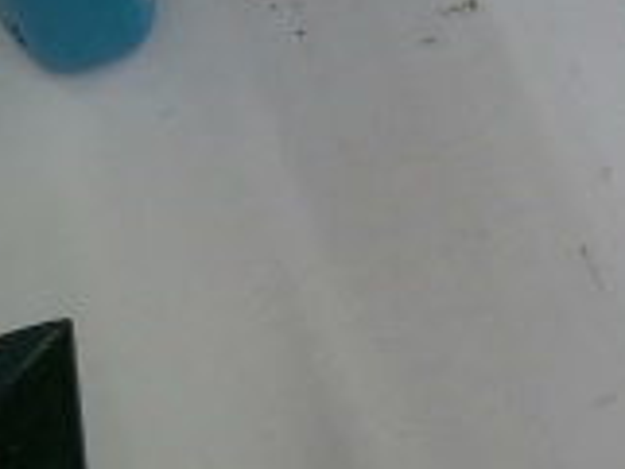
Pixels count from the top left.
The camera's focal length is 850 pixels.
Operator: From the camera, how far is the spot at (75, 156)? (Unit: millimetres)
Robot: ~263 mm.
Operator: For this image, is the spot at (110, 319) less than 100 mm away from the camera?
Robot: No.
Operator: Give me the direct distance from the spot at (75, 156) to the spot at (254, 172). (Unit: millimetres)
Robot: ~55 mm.
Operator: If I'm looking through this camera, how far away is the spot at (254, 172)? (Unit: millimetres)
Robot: ~261 mm.
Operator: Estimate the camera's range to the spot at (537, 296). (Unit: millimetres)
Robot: ~246 mm.
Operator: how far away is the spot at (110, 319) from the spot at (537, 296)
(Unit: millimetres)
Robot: ~125 mm.
